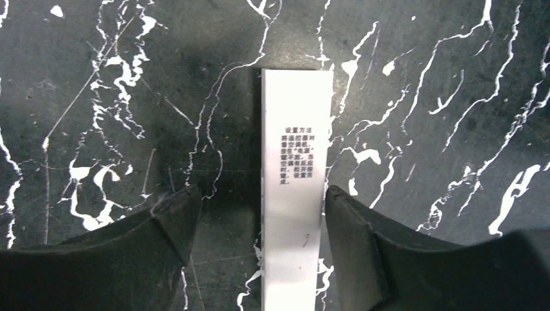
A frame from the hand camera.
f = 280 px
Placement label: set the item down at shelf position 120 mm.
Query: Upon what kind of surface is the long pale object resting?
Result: The long pale object is resting on a dark surface with white, marble-like veins.
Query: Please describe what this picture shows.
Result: The picture shows a long white object with a grid of small dark marks, lying on a black marble-patterned surface between two dark gripper fingers.
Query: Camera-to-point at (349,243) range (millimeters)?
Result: ~99mm.
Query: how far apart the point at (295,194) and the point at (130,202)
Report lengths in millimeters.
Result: ~89mm.
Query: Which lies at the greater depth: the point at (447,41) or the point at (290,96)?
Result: The point at (447,41).
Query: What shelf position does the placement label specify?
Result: 120 mm.
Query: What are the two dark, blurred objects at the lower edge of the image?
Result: The fingers of the gripper.
